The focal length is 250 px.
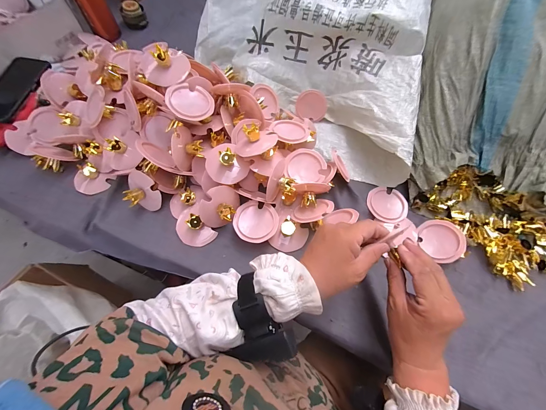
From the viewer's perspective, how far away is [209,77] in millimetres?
502

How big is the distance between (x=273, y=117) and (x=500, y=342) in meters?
0.560

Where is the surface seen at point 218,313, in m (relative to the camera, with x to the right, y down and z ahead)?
(-0.061, 0.120, 0.276)

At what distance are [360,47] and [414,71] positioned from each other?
13.3 cm

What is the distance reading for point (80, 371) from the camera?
0.205 meters

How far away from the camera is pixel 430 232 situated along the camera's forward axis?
0.461m

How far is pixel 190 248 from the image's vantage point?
434 mm

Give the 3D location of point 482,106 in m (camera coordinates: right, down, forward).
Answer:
(0.396, -0.185, 0.469)

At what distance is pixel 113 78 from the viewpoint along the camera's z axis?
47.4 cm

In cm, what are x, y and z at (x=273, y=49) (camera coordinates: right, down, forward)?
(0.2, -37.8, 60.7)

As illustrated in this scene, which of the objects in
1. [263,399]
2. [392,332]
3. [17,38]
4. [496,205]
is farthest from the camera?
[17,38]

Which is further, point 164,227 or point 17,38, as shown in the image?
point 17,38

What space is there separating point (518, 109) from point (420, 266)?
0.395m

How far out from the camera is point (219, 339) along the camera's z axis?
0.263m

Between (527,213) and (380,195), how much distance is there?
28.0cm

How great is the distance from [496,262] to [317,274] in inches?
14.91

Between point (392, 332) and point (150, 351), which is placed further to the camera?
point (392, 332)

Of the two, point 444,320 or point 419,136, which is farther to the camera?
point 419,136

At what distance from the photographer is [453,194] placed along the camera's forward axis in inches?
20.57

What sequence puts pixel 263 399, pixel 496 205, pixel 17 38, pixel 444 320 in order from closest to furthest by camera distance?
pixel 263 399 → pixel 444 320 → pixel 496 205 → pixel 17 38

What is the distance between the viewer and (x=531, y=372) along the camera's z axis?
1.229ft

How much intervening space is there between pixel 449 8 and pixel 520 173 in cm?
35.0

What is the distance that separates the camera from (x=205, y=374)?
23.9 cm
